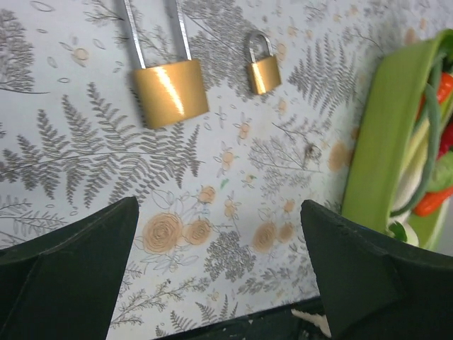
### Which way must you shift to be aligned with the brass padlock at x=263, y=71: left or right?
right

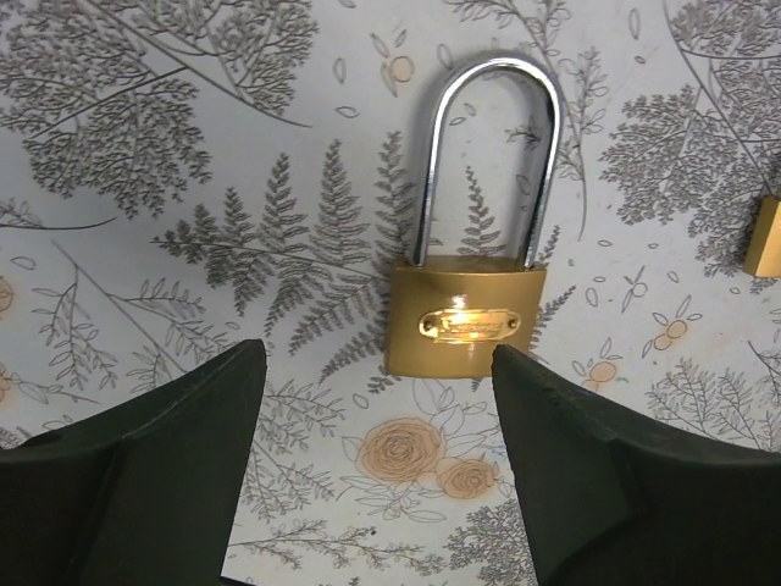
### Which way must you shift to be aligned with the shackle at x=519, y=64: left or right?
right

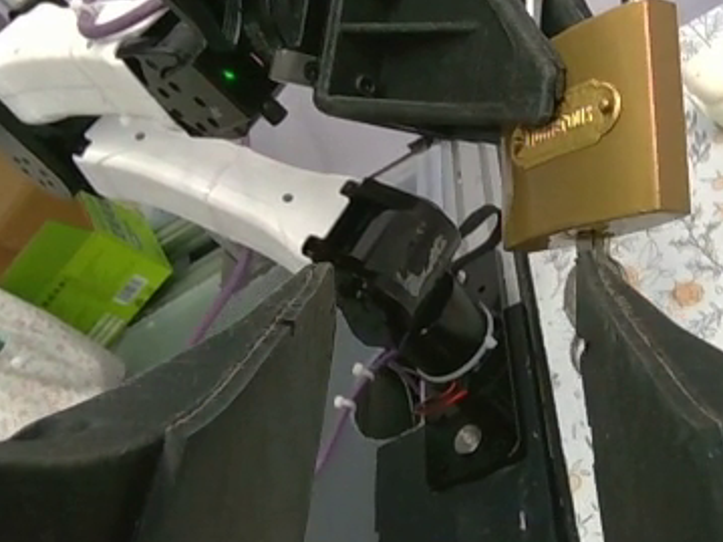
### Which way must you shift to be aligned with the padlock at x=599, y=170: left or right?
right

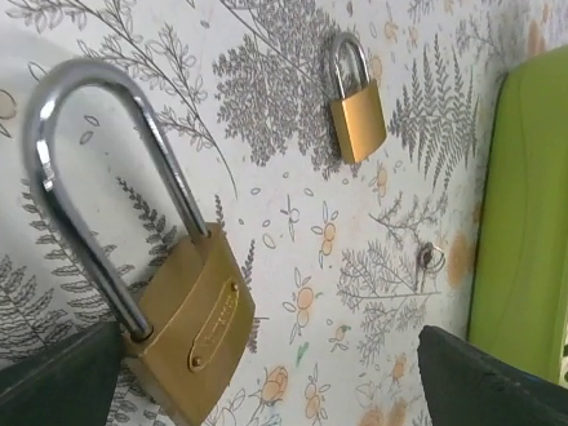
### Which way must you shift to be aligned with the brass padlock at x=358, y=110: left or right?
right

